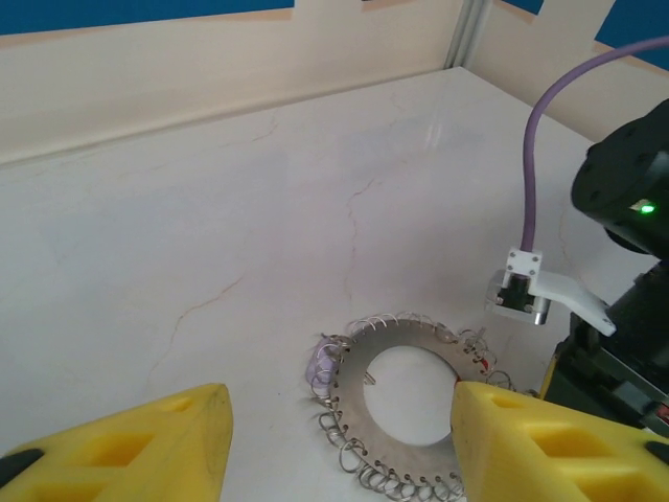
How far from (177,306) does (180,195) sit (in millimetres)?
158

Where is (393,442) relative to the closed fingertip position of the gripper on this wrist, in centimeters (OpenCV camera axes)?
(4.3, 11.1, 21.7)

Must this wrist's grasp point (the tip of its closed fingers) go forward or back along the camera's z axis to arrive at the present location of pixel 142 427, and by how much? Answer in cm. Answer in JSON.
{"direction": "back", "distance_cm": 2.1}

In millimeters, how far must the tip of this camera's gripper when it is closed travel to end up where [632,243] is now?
207

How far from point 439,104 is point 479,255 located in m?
0.361

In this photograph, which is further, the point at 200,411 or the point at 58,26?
the point at 58,26

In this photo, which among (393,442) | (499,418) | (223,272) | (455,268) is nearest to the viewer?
(499,418)

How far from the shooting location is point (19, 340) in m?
0.334

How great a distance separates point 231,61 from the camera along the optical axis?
595 mm

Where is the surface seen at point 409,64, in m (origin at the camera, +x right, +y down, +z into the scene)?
(0.148, -0.372, 0.817)

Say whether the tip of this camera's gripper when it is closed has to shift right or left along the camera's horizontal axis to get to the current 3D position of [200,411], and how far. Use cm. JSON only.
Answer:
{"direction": "left", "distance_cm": 2.7}

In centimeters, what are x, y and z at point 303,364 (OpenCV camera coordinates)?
(-2.7, 9.7, 35.0)

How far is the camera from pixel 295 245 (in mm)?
445

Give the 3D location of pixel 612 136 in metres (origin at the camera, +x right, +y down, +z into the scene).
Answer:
(0.162, -0.067, 0.238)

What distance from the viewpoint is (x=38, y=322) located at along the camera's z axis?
346mm

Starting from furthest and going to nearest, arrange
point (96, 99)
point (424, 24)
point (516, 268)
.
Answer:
point (424, 24) > point (96, 99) > point (516, 268)

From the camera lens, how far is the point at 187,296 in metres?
0.382

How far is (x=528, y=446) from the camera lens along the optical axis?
2.56 inches

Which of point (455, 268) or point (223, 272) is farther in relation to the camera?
point (455, 268)

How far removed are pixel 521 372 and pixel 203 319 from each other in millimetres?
291

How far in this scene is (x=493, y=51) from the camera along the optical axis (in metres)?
0.810

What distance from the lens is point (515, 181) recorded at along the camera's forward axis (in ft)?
1.904

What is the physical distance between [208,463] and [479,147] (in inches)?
25.08

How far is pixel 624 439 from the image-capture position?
6.5 cm

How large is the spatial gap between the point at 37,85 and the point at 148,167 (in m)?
0.152

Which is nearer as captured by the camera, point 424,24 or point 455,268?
point 455,268

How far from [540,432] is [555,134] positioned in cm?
73.8
